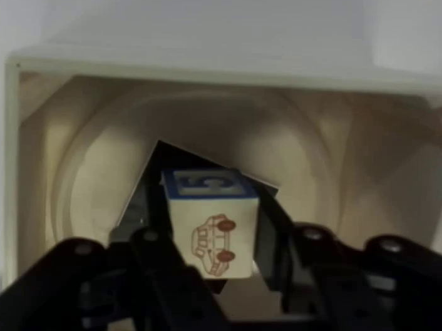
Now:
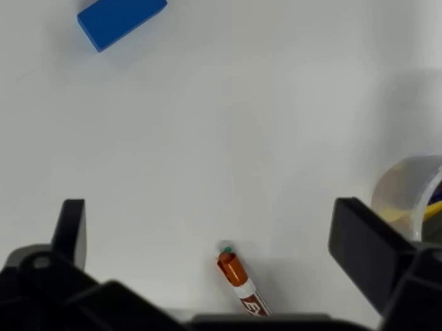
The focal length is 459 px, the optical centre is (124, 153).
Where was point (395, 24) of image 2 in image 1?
out of view
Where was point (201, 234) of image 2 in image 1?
out of view
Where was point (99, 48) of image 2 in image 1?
out of view
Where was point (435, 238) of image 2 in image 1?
out of view
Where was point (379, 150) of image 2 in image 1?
out of view
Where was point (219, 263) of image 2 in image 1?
out of view
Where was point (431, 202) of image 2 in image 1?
out of view
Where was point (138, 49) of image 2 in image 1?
out of view
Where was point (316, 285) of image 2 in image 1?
out of view
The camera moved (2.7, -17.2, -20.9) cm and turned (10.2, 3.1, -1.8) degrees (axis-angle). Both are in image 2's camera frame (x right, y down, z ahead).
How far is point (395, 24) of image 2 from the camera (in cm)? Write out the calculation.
Same point in image 1: out of view, so can't triangulate
Depth ≈ 37.6 cm
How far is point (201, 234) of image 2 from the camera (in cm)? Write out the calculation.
Same point in image 1: out of view, so can't triangulate
Depth ≈ 38.7 cm
